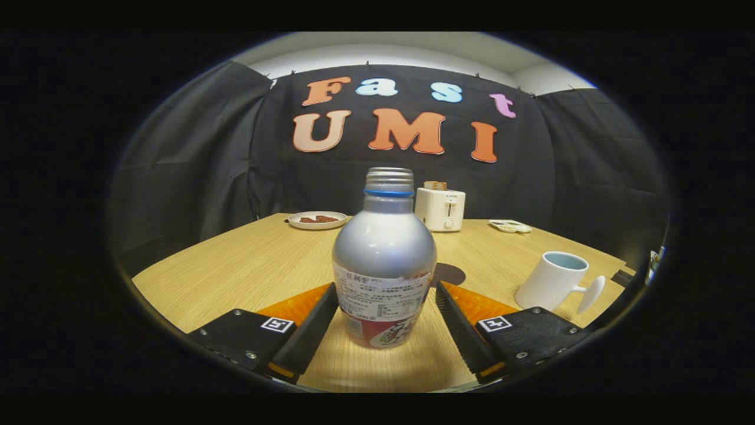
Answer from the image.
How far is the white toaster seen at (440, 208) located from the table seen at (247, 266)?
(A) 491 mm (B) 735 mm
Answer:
A
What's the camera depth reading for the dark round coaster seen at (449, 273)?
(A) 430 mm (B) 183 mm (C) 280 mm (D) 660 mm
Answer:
C
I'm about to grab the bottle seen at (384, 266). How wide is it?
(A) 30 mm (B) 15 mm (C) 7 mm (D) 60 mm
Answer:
D
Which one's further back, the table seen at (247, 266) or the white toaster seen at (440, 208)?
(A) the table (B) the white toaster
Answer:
B
